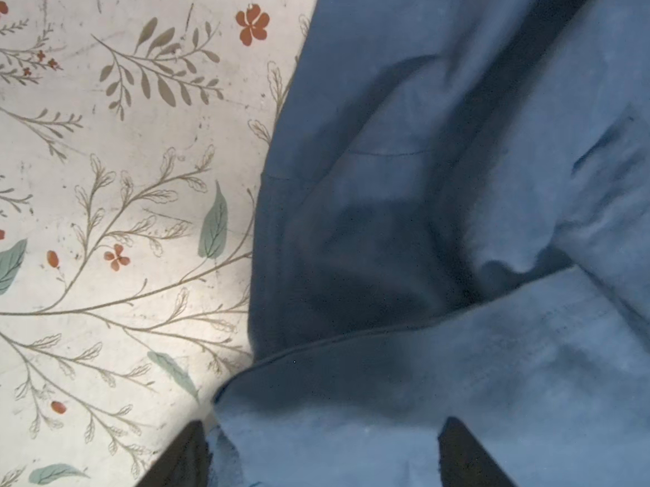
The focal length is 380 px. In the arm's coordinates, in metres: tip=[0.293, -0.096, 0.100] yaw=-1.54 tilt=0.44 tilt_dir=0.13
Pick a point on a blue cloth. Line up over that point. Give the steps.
Blue cloth: at (527, 200)
Spot straight below the gripper: (321, 402)
Error right in the picture ~ 0.075 m
Error up in the picture ~ 0.059 m
Picture right, in the arm's axes = (cos(yaw), sin(yaw)) = (cos(-1.54), sin(-1.54)) = (0.031, -1.000)
Picture up, in the arm's axes = (-sin(yaw), cos(yaw)) = (1.000, 0.031)
Move = error right * picture right + error up * picture up = 0.075 * (0.031, -1.000) + 0.059 * (1.000, 0.031) = (0.061, -0.073) m
New position = tip + move = (0.293, -0.096) + (0.061, -0.073) = (0.354, -0.169) m
Length of the move = sqrt(0.061**2 + (-0.073)**2) = 0.095 m
Lined up already (within 0.02 m)? 0.095 >= 0.02, so no
